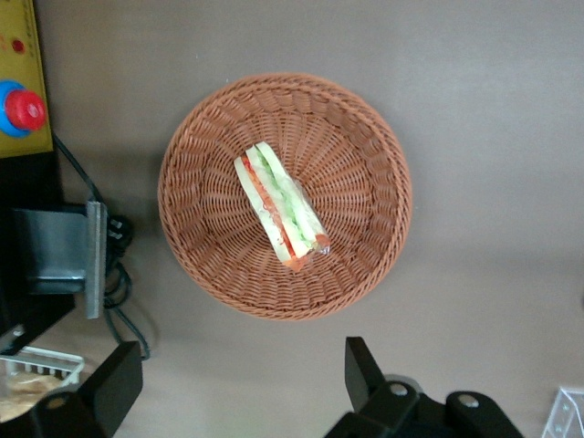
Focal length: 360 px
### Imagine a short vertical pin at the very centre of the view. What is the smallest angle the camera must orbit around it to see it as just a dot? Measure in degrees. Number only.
17

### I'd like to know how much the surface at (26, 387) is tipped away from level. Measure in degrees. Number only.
29

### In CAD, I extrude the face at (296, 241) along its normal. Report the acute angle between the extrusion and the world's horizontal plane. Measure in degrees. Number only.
58

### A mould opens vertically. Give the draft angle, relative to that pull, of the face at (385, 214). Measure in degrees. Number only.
26

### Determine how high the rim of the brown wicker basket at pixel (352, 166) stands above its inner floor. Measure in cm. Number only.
4.1

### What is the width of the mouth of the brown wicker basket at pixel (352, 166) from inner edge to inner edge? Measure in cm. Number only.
27.7

